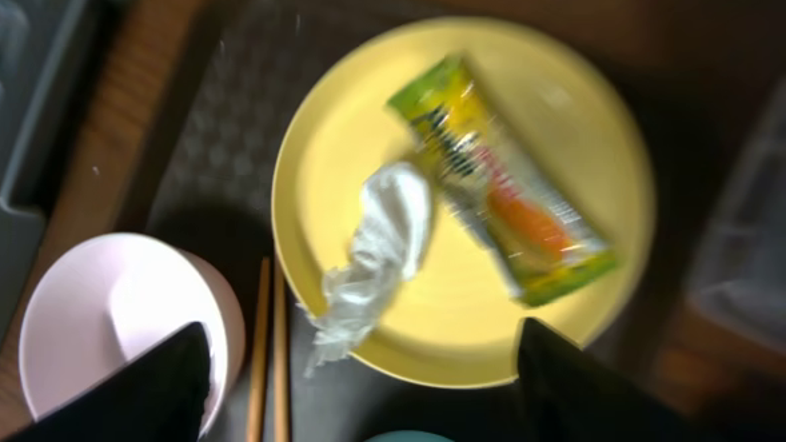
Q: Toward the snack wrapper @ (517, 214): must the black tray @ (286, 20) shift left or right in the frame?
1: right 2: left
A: 1
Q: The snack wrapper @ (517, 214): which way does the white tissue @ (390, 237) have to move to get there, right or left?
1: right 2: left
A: 1
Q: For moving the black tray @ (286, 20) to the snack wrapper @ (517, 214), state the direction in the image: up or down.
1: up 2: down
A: 2
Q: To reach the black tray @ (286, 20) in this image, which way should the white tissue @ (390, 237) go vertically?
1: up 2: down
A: 1
